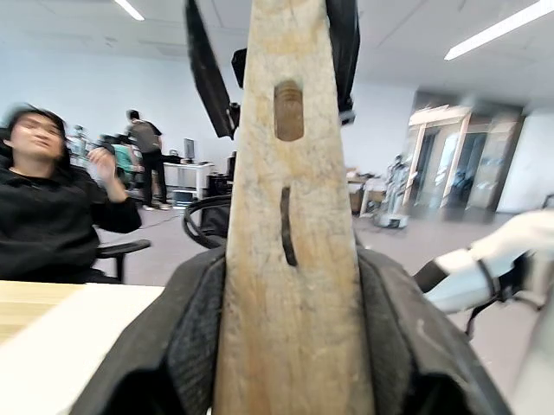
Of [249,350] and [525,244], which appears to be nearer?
[249,350]

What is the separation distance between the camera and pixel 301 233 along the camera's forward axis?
81 mm

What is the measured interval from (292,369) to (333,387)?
0.01 m

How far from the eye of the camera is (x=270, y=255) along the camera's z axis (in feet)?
0.26

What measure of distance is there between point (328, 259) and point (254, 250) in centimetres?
2.3

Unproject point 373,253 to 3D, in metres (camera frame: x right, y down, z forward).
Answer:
(0.027, 0.008, 0.080)

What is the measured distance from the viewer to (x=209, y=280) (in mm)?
71

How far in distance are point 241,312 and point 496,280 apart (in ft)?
1.13

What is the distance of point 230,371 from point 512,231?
36.1 centimetres

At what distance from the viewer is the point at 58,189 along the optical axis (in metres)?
0.93

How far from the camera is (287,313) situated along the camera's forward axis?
7.3 centimetres

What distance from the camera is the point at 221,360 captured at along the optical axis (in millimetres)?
70

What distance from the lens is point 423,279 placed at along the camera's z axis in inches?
13.25

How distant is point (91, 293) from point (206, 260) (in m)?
0.73

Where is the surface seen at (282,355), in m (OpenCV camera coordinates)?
(-0.001, 0.034, 0.070)

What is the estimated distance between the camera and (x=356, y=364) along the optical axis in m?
0.07

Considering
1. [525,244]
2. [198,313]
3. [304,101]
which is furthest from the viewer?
[525,244]

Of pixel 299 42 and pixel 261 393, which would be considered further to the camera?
pixel 299 42

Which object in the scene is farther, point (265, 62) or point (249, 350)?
point (265, 62)

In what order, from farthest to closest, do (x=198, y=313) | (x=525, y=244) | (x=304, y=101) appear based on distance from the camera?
1. (x=525, y=244)
2. (x=304, y=101)
3. (x=198, y=313)

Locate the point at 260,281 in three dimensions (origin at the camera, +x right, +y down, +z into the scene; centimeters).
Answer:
(-0.7, 1.6, 7.6)

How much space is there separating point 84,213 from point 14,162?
26.7cm

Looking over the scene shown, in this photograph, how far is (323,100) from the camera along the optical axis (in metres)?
0.10
